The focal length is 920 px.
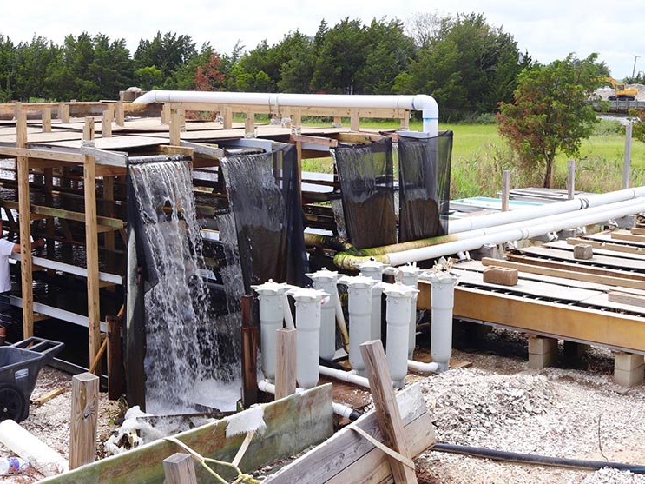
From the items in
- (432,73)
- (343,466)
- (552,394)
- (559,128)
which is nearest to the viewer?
(343,466)

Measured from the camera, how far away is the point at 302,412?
7530 mm

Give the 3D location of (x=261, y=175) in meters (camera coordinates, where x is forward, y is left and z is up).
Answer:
(10.11, 0.67, 0.73)

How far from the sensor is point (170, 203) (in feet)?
33.1

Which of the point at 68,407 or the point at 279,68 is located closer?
the point at 68,407

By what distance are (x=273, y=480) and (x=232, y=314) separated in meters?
4.28

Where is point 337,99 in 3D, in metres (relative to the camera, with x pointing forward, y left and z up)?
(12.83, -0.21, 1.99)

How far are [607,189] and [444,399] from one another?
20.6 meters

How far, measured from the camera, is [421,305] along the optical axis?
11386 mm

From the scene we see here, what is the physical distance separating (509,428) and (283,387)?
2.14 meters

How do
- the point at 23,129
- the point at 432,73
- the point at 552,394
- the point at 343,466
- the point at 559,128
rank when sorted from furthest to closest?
the point at 432,73 > the point at 559,128 > the point at 23,129 > the point at 552,394 > the point at 343,466

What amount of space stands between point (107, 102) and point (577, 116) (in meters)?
17.2

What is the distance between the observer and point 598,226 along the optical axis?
17.0 m

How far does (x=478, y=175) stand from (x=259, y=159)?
1913 centimetres

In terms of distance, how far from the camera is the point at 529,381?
29.9ft

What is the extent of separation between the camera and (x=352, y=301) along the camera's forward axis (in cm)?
967

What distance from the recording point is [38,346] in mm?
9915

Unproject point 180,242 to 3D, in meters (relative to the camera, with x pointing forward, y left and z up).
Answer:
(9.96, 1.52, 0.00)

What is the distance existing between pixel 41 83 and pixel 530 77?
30.9 meters

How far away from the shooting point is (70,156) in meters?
9.93

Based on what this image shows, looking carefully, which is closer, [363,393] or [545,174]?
[363,393]

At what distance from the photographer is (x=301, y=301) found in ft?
29.5

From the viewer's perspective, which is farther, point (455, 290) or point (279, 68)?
point (279, 68)
